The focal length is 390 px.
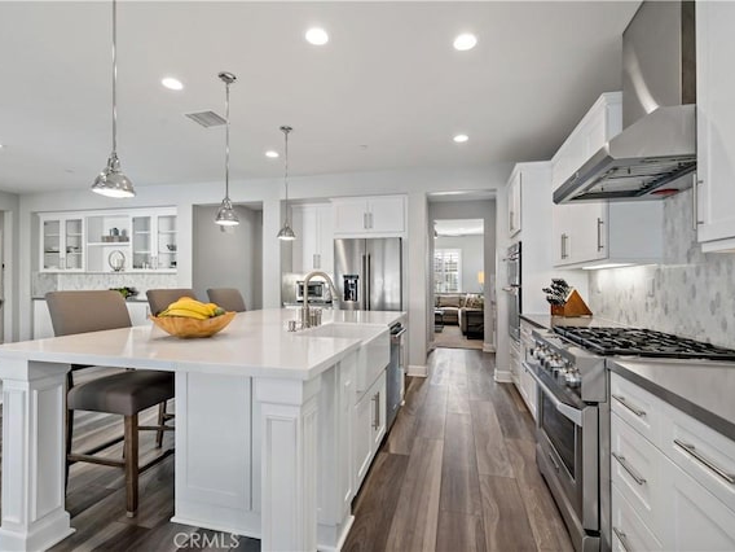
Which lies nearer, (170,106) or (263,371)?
(263,371)

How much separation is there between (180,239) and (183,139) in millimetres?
2287

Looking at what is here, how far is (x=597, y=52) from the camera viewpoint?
8.14ft

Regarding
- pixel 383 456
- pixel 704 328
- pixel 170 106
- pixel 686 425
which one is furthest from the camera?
pixel 170 106

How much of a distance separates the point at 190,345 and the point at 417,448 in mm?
1830

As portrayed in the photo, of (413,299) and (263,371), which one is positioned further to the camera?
(413,299)

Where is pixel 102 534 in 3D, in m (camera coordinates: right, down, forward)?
(-1.22, 1.19, 1.76)

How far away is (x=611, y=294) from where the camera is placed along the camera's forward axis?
3.07 m

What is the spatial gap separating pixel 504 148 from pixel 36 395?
439 cm

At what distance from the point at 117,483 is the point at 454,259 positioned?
10737 millimetres

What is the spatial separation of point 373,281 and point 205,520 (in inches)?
142

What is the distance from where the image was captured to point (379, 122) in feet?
11.7

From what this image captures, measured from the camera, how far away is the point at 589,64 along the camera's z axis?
8.58 ft

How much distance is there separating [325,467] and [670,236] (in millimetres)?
2216

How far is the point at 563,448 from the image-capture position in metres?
1.93

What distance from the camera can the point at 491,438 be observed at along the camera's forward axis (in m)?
2.98

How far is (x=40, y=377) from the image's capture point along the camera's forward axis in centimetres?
159

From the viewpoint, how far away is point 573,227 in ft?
10.0

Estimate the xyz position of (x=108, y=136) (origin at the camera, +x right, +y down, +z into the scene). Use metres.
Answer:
(-2.68, -1.44, 3.93)

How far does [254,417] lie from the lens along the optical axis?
1.70m

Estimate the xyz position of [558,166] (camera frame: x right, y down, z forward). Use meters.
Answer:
(1.63, -0.94, 3.39)

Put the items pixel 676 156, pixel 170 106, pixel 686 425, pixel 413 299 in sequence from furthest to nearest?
pixel 413 299
pixel 170 106
pixel 676 156
pixel 686 425

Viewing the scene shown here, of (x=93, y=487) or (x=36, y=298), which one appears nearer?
(x=93, y=487)
